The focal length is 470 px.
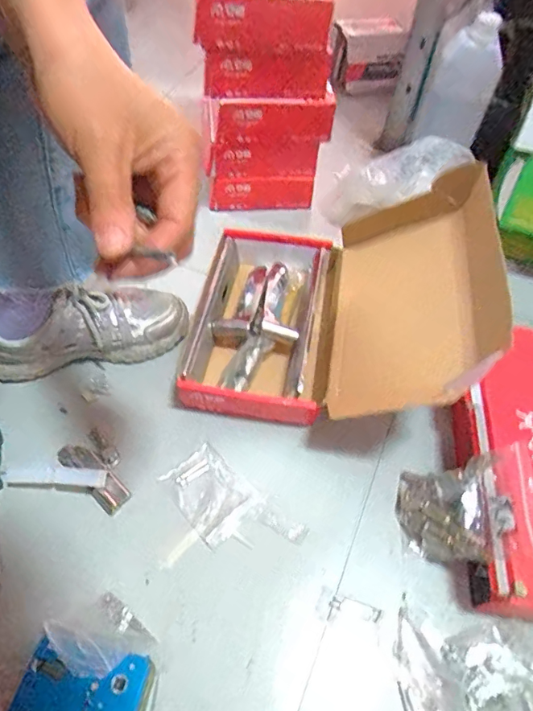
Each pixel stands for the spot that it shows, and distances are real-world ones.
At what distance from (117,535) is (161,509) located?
0.049 metres

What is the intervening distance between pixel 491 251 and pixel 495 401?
0.151 metres

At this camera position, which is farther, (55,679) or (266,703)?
(266,703)

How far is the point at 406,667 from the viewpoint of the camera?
0.393 m

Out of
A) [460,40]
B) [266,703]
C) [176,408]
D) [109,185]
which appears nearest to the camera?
[109,185]

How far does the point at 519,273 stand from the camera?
26.69 inches

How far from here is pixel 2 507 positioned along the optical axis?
1.489 ft

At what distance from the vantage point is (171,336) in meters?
0.565

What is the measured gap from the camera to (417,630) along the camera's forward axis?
1.349 ft

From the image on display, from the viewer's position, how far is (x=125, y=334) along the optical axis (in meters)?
0.537

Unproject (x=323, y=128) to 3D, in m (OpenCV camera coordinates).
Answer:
(0.075, -0.301, 0.642)

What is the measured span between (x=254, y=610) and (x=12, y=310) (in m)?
0.379

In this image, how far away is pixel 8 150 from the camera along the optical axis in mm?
371

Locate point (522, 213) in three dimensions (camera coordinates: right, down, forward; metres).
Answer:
(0.338, -0.186, 0.641)

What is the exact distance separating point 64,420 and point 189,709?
315 millimetres

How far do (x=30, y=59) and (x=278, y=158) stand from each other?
51.8 centimetres

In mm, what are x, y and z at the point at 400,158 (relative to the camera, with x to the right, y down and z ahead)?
(193, -285, 700)

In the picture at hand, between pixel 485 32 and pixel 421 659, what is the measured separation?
730mm

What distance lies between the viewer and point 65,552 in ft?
1.429

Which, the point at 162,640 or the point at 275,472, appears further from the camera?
the point at 275,472

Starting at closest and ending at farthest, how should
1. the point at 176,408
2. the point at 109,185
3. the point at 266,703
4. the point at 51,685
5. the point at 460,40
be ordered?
1. the point at 109,185
2. the point at 51,685
3. the point at 266,703
4. the point at 176,408
5. the point at 460,40

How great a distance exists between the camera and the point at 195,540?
1.477 feet
